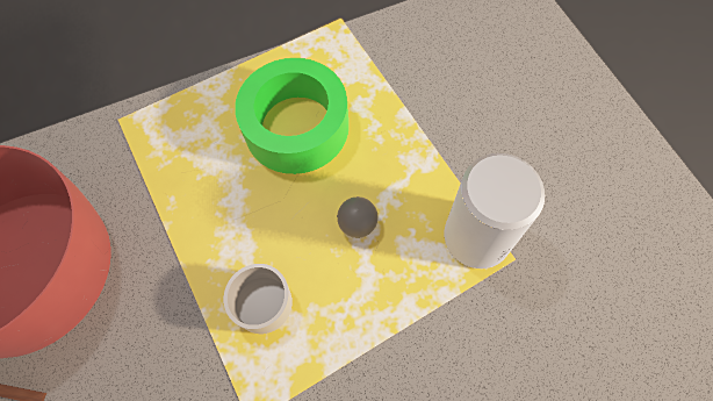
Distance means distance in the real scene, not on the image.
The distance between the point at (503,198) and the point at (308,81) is 25.6 centimetres.
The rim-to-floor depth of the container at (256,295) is 3.2 centimetres.
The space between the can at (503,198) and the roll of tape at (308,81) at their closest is 13.4 centimetres.
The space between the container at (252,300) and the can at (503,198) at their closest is 15.5 centimetres.
